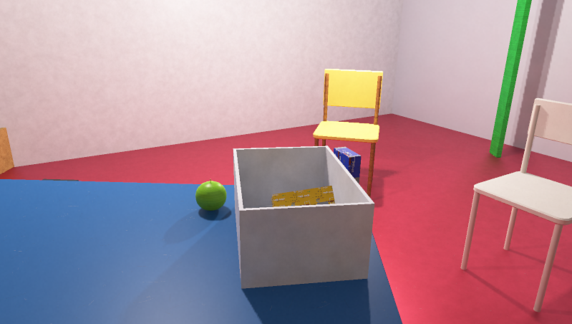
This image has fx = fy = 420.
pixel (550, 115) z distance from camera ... 2.037 meters
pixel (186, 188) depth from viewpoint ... 1.297 meters
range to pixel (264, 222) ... 0.788 meters
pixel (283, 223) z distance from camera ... 0.794 meters
